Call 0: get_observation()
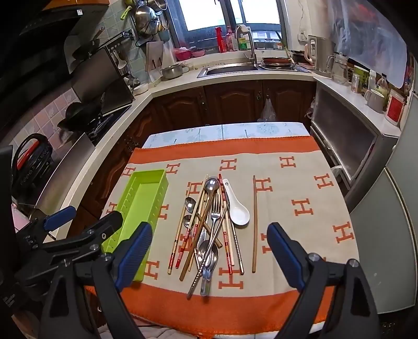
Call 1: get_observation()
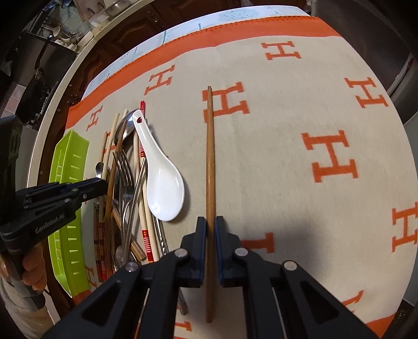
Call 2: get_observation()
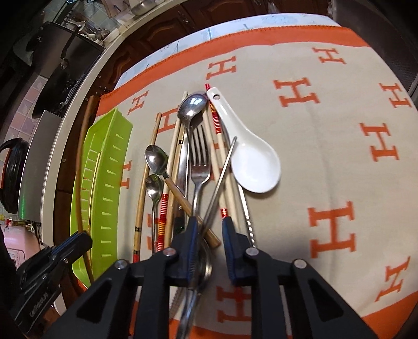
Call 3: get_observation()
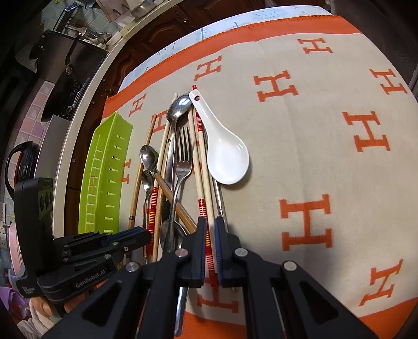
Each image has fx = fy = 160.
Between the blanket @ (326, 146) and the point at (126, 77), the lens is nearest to the blanket @ (326, 146).
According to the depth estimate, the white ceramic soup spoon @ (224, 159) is 15.1 cm from the camera.
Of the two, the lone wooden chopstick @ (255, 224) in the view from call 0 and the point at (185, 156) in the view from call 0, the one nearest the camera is the lone wooden chopstick @ (255, 224) in the view from call 0.
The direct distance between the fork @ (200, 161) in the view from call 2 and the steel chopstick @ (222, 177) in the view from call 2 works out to 3.1 cm.
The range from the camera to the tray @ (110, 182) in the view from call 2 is 20.3 cm.
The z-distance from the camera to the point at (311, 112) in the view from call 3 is 12.5 cm.
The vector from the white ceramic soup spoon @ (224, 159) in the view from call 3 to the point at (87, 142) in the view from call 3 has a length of 54.1 cm.
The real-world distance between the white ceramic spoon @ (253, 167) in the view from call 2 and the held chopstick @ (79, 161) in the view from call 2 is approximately 16.8 cm.
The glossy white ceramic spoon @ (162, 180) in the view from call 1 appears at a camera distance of 14.6 cm.
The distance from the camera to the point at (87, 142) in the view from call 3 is 43.2 cm.
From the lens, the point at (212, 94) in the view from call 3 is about 19.1 cm away.
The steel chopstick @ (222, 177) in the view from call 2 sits 14.7 cm from the camera.
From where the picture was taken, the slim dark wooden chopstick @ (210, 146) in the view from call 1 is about 14.1 cm away.
